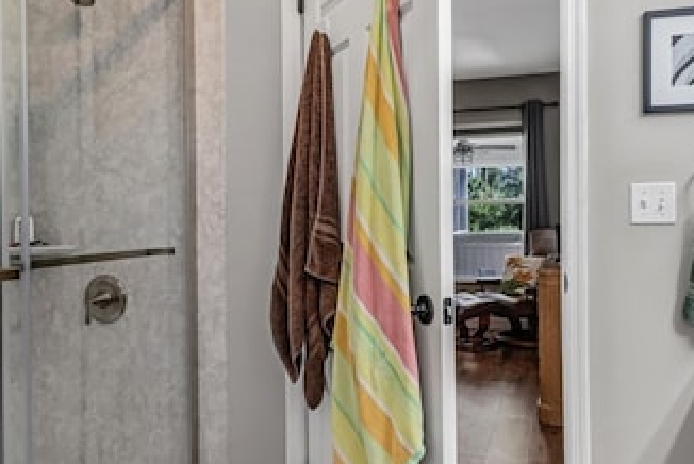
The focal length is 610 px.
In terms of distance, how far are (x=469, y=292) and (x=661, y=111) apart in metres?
4.65

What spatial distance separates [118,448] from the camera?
208 cm

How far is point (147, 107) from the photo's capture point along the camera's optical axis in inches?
83.9

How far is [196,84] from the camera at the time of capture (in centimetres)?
219

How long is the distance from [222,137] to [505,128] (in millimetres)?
5296

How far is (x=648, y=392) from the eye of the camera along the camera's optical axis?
1.73 metres

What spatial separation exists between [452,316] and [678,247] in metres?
0.80

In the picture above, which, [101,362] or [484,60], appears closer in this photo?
[101,362]

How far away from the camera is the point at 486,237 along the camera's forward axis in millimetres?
7546

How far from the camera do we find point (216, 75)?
2170mm

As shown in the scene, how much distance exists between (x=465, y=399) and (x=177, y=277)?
2.45 meters

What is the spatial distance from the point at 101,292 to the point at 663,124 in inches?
71.3

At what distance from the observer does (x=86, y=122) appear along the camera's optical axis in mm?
1971

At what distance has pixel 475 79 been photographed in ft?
22.0

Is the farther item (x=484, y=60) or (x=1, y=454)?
(x=484, y=60)

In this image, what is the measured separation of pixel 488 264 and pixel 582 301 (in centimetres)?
587

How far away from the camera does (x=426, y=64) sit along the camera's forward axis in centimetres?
133

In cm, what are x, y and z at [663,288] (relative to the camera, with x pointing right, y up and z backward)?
(91, -16, -172)

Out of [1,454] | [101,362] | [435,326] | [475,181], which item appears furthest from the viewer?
[475,181]

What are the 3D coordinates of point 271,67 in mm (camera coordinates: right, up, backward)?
(-256, 565, -2108)

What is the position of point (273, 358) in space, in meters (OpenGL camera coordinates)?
(-0.25, -0.44, -2.10)

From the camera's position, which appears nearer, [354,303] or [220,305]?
[354,303]

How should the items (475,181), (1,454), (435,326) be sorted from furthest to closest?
1. (475,181)
2. (1,454)
3. (435,326)
